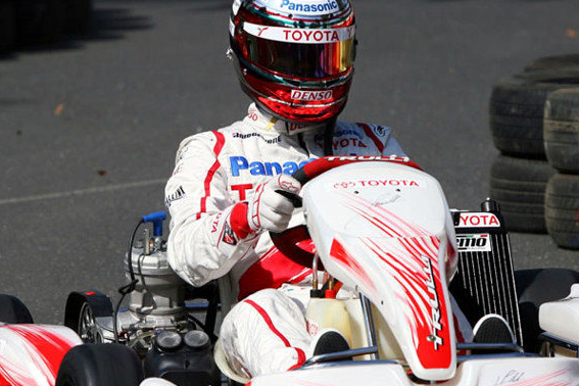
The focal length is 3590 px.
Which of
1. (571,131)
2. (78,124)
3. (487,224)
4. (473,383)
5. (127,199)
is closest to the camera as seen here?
(473,383)

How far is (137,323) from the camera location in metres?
10.8

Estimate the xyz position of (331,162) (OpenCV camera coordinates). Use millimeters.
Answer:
(114, -82, 9742)

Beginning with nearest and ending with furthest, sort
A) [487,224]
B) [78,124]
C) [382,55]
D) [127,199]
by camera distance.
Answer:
[487,224]
[127,199]
[78,124]
[382,55]

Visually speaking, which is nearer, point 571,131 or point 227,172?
point 227,172

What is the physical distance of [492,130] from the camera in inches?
696

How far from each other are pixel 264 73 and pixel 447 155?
10.6m

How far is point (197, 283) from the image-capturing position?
33.6 ft

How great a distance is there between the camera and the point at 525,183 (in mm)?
17168

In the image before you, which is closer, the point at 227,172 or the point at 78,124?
the point at 227,172

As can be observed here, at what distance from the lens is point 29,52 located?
3176 centimetres

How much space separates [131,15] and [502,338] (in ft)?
89.2

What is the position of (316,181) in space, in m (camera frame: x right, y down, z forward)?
(0.07, -0.03, 9.56)

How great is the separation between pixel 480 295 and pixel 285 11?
101cm

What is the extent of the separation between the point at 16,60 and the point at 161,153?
28.8 ft

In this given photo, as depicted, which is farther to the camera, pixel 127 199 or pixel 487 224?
pixel 127 199

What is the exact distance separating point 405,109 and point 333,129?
13785mm

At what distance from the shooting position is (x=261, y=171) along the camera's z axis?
10.8 m

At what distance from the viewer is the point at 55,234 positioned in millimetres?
17667

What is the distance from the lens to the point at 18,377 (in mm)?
10149

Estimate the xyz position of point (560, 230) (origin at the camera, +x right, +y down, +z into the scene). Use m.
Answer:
(1.24, 0.17, 16.40)

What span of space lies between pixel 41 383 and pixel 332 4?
1470 mm

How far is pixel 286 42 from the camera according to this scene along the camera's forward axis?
10.6 meters
